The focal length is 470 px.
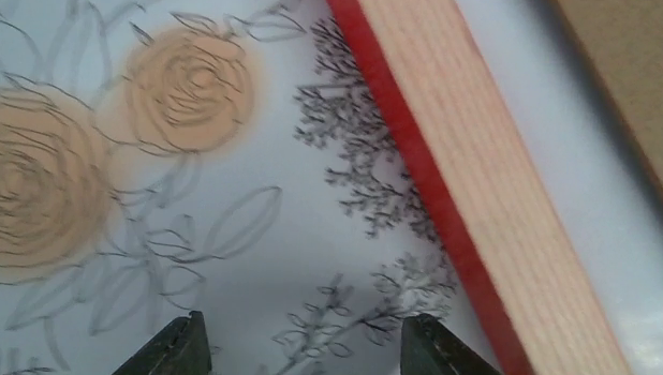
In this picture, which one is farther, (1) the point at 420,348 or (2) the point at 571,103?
(2) the point at 571,103

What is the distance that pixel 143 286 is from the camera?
0.096 m

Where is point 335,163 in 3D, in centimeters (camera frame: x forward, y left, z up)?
(10.0, -0.1, 0.5)

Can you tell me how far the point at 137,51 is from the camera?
9.5cm

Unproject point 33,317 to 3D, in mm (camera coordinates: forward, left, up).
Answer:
(94, 63, -28)

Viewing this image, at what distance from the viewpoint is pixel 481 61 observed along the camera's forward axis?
0.297 ft

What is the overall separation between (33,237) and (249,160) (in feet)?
0.159

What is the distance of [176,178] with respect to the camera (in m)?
0.096

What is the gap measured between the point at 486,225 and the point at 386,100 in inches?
1.22

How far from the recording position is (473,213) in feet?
0.293

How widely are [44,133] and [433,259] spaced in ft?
0.287

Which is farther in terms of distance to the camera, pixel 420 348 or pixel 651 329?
pixel 651 329

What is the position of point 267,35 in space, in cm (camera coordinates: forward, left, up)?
(9.8, 1.4, 3.2)

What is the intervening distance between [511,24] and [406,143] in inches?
1.44

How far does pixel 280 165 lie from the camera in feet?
0.324

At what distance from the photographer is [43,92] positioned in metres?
0.093

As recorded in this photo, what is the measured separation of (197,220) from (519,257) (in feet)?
0.211

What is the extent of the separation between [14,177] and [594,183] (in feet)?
0.410

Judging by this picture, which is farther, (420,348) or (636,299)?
(636,299)

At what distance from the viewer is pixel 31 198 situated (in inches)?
3.65

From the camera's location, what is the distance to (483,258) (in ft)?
0.295
